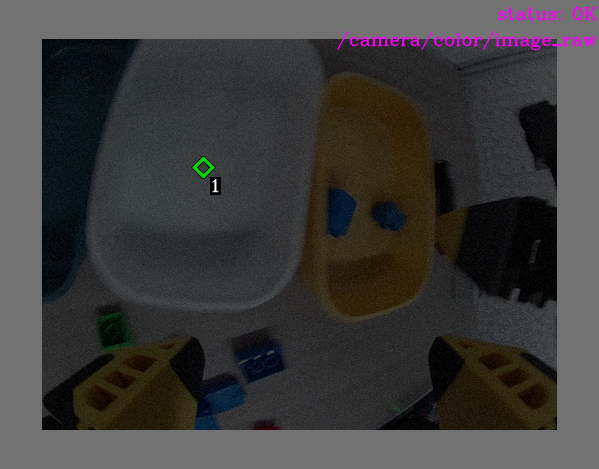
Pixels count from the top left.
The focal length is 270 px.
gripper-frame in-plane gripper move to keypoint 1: Left 3.7 inches, then up 1.2 inches
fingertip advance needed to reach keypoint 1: 6.8 inches
